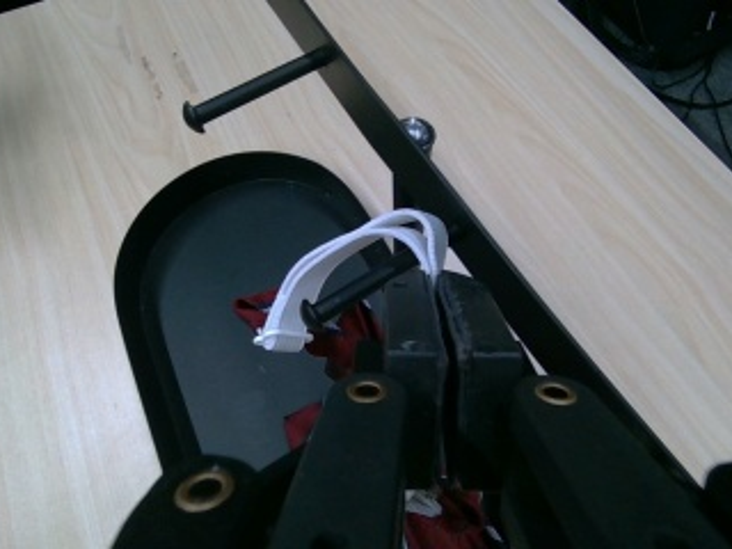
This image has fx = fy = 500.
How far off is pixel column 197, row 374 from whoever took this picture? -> approximately 29.0 centimeters
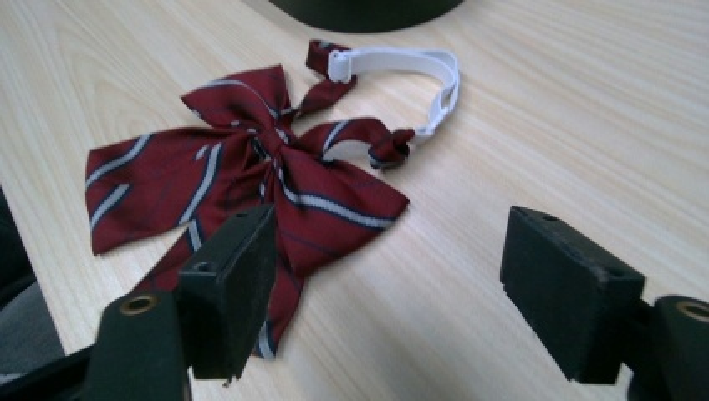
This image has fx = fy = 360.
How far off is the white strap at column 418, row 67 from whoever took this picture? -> approximately 20.6 centimeters
